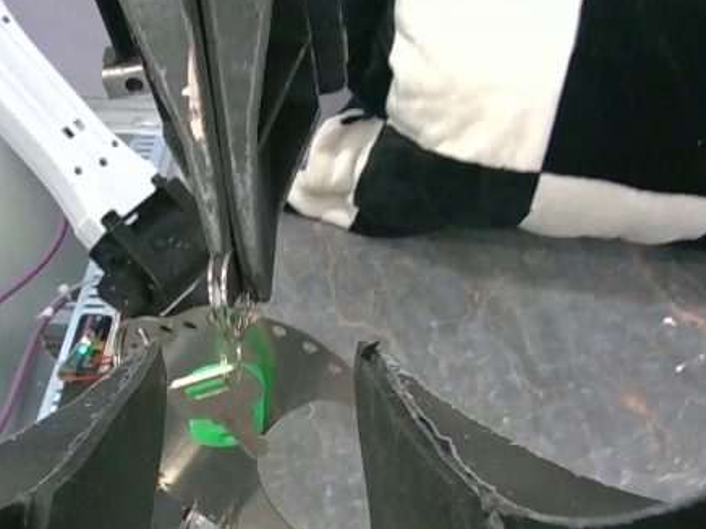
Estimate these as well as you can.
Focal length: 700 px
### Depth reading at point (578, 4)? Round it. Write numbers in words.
fifty-one centimetres

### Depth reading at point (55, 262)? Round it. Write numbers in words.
sixty-two centimetres

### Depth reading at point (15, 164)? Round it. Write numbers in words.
seventy centimetres

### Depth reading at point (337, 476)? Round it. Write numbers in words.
fifty-one centimetres

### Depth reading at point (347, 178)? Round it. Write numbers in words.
sixty-four centimetres

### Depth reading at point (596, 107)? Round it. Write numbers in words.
fifty-three centimetres

